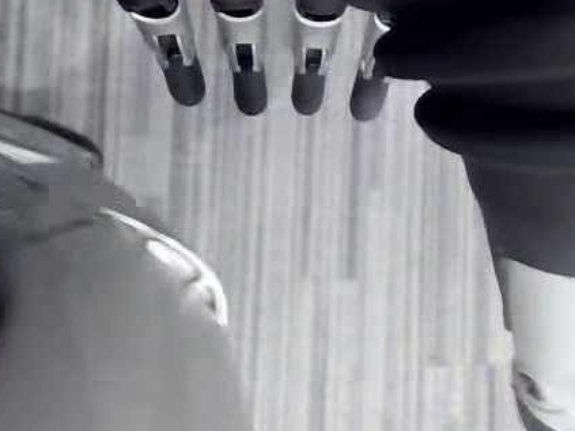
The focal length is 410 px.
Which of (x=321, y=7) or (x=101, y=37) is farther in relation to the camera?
(x=101, y=37)

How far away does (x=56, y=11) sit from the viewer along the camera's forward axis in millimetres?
545

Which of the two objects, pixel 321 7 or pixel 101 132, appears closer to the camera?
pixel 321 7

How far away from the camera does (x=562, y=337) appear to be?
96 mm

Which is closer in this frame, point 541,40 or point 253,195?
point 541,40

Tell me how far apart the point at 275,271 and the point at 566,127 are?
1.874 ft

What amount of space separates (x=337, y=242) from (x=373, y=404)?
251 millimetres

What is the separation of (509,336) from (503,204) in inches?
28.69

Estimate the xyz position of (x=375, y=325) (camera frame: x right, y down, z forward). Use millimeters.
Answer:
(137, 170, 650)

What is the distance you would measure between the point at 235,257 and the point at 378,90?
449mm

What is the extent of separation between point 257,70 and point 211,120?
432mm

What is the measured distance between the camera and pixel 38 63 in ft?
1.777

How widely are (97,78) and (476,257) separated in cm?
64.7

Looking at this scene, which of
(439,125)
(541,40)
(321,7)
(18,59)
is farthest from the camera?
(18,59)

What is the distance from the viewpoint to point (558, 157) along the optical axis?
6.1 centimetres

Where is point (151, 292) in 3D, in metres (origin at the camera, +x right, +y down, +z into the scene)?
(-0.056, 0.032, 0.171)

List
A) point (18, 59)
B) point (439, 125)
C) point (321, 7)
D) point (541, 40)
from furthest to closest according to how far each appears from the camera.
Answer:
1. point (18, 59)
2. point (321, 7)
3. point (439, 125)
4. point (541, 40)

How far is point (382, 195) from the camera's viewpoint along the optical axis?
662mm

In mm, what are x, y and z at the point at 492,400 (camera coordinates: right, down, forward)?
(332, 298, 690)

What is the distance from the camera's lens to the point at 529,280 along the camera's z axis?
93mm

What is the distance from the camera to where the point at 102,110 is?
1.839ft

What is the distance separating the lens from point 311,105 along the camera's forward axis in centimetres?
19.9

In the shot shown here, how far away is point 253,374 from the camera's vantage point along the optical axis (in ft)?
2.002
